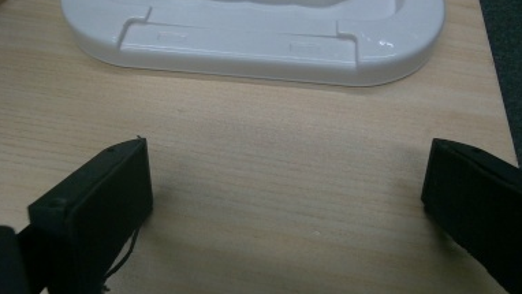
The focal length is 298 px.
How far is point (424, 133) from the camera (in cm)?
11.1
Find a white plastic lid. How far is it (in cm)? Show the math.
Position in the image: (256, 27)
Opposite edges: (71, 26), (442, 26)
Size in pixels = 442 - 71 = 371 px
Physical size ≈ 15.0 cm
Depth = focal length * physical size / size in pixels = 298 * 15.0 / 371 = 12.0 cm
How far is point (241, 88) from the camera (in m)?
0.121
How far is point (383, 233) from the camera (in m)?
0.095
